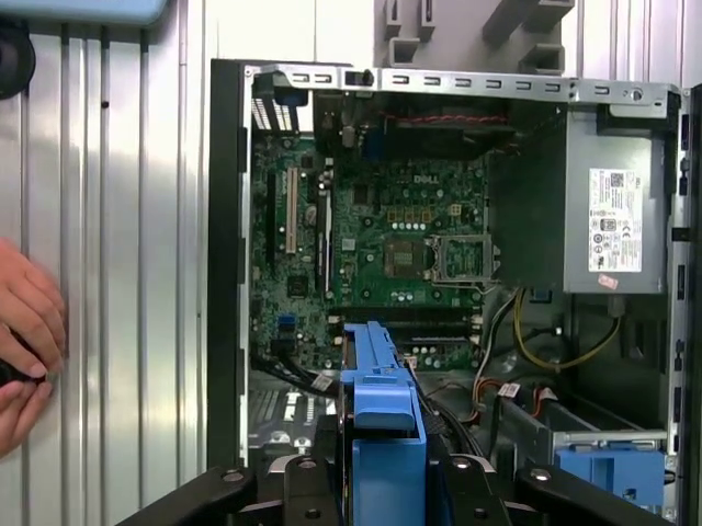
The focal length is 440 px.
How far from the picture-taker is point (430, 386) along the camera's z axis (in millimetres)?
467

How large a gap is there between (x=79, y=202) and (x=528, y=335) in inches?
19.72

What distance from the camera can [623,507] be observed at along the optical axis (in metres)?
0.095

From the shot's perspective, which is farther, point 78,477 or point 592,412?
point 78,477

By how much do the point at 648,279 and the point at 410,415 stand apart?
11.55 inches

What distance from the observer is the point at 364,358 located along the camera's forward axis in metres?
0.180

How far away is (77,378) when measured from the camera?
1.490ft

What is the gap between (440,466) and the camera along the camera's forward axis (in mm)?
116

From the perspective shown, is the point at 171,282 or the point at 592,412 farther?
the point at 171,282

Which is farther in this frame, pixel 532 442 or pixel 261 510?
pixel 532 442

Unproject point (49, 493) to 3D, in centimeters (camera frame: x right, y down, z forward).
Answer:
(-31.4, 23.8, 45.3)

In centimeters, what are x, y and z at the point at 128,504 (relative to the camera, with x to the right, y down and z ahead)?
(-23.4, 25.2, 45.8)

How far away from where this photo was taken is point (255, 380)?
0.452 meters

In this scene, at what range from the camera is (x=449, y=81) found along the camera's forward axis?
300 millimetres

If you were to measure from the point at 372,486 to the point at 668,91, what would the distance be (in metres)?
0.354

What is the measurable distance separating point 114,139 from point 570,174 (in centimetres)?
43.8

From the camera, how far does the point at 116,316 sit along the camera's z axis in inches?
17.99
